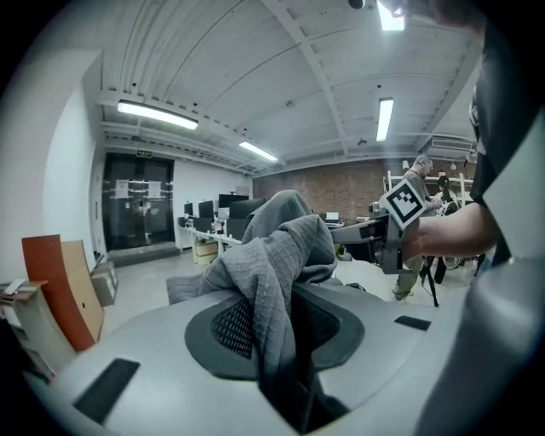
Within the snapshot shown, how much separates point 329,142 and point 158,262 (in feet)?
16.377

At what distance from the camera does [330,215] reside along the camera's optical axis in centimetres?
347.4

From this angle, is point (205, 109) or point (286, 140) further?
point (286, 140)

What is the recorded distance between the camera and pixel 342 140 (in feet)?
8.149

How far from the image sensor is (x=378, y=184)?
2.865m

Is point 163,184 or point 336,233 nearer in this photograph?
point 336,233

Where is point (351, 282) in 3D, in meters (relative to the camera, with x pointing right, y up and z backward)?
(1.288, -1.016, -1.757)

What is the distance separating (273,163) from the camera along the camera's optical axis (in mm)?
4383

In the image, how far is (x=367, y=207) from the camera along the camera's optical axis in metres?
3.069

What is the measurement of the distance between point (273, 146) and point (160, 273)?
4.088 m

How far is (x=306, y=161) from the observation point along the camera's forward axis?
4.002 m

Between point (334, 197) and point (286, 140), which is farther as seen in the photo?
point (334, 197)

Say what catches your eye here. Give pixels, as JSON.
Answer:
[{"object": "cloth", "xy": [281, 248]}]

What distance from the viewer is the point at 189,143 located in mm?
2533

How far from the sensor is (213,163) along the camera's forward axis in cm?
371.0

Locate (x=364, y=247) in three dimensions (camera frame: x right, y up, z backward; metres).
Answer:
(0.204, -0.062, -0.244)

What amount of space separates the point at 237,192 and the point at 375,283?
4.896 metres

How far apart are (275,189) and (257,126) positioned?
2.536 meters
